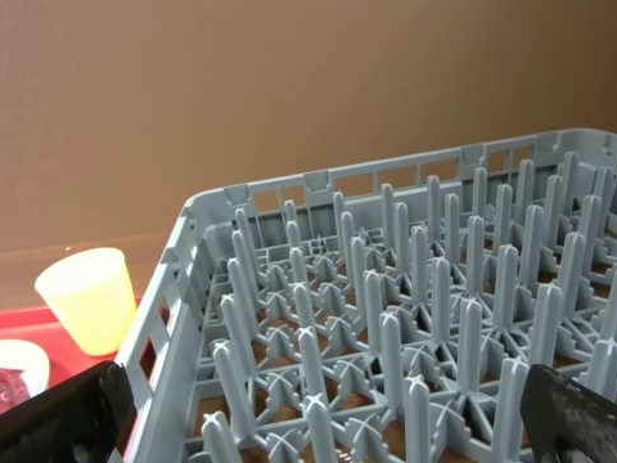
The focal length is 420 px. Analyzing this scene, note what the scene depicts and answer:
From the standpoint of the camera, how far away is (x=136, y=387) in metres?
0.251

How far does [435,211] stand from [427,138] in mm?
182

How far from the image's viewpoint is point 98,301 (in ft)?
1.215

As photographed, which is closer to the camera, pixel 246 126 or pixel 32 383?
pixel 32 383

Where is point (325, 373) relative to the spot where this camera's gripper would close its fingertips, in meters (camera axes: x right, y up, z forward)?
(0.011, -0.077, 0.232)

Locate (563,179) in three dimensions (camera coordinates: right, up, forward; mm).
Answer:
(281, 57, 446)

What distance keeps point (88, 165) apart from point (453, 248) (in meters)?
0.520

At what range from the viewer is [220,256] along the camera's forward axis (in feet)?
1.558

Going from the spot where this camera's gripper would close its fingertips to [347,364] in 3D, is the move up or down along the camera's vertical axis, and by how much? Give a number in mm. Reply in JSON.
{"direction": "down", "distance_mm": 64}

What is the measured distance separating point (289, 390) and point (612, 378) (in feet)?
0.687

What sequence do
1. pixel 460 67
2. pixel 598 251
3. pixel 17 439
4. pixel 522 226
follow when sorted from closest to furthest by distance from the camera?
1. pixel 17 439
2. pixel 598 251
3. pixel 522 226
4. pixel 460 67

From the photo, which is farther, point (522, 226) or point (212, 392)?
point (522, 226)

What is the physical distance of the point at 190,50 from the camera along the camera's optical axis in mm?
550

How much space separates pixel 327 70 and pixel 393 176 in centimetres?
17.8

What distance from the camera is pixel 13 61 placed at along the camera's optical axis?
557mm

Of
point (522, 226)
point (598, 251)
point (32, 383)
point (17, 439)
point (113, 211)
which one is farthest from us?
point (113, 211)

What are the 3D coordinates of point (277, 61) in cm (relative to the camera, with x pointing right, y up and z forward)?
(-4.1, 22.7, 55.5)

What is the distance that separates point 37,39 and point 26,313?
0.349 m

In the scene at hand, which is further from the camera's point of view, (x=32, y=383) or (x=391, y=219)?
(x=391, y=219)

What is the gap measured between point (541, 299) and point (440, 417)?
10.3 cm

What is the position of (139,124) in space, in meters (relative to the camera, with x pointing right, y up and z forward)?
(-0.236, 0.151, 0.590)

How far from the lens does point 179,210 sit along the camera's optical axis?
645 millimetres

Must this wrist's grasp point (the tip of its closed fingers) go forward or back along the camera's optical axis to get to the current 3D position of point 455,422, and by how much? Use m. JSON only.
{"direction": "forward", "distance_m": 0.160}

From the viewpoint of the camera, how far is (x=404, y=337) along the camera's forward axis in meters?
0.347

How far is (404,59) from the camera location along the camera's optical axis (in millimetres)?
553

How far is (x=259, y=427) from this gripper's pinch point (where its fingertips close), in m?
0.218

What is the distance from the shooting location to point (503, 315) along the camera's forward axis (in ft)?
1.068
